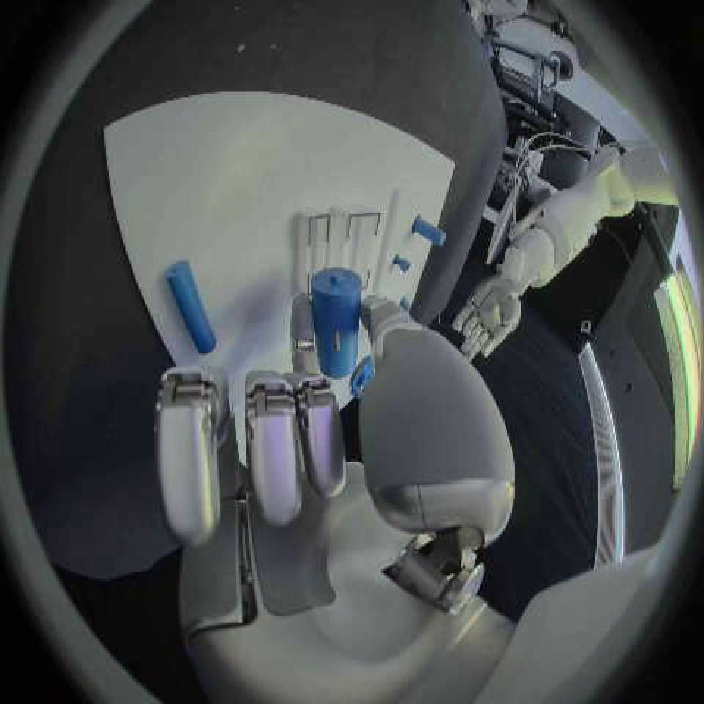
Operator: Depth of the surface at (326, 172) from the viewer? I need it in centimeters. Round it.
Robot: 12 centimeters
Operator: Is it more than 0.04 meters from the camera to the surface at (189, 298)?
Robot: yes
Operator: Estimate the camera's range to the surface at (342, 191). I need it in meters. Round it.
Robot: 0.14 meters
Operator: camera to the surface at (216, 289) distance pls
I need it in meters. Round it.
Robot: 0.11 meters
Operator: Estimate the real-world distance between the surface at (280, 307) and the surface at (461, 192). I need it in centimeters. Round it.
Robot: 39 centimeters
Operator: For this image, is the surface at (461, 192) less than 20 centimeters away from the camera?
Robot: no
